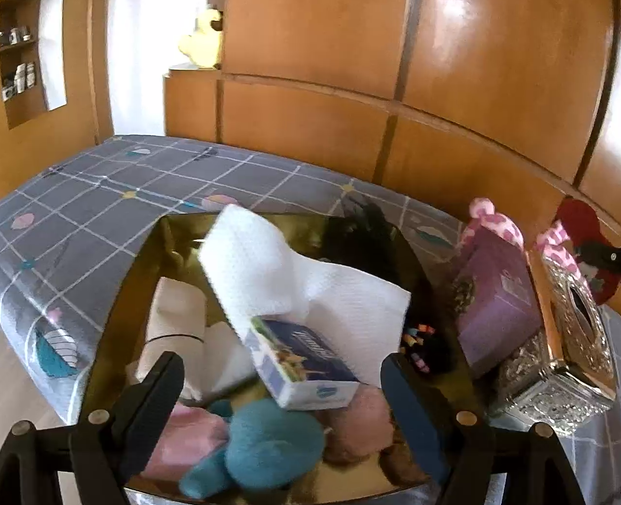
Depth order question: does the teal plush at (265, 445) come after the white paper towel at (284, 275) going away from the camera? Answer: No
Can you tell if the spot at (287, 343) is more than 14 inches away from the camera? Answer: No
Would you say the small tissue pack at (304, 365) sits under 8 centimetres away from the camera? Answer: No
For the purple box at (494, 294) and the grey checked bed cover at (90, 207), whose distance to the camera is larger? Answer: grey checked bed cover
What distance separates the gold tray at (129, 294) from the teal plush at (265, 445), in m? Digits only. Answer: 0.184
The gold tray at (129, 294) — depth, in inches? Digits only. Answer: 9.0
